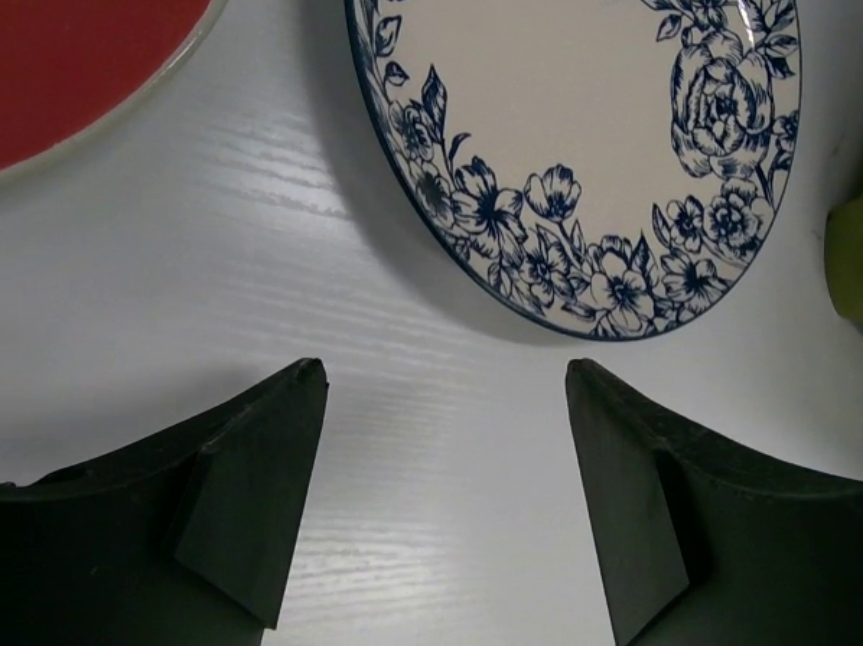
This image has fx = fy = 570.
Operator: Is the plate at <585, 113> less than 70 mm away from the gripper tips or not? Yes or no?
Robot: no
